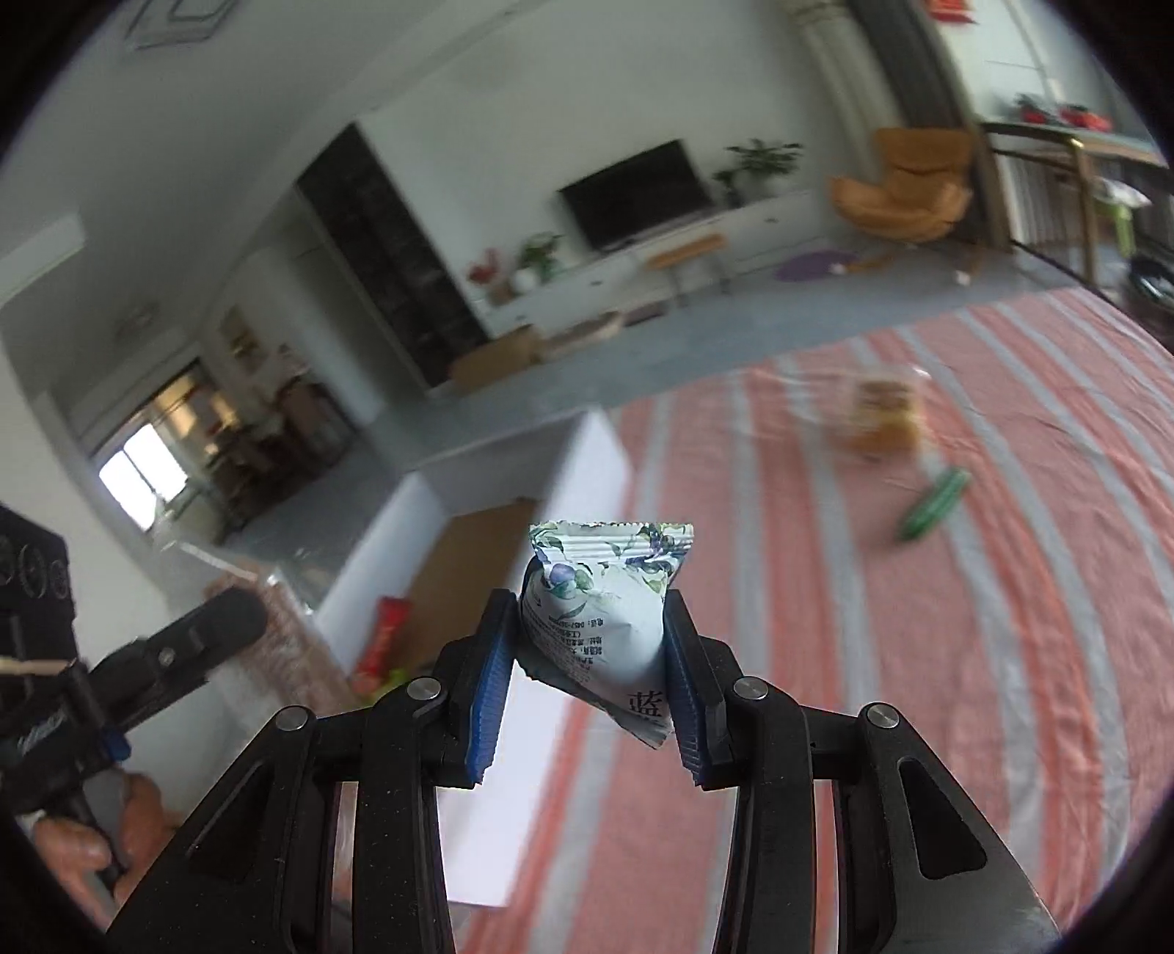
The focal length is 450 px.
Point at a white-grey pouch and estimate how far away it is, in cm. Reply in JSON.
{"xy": [596, 584], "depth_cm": 10.3}
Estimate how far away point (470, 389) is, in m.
3.233
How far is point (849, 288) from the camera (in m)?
1.769
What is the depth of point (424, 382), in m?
3.664
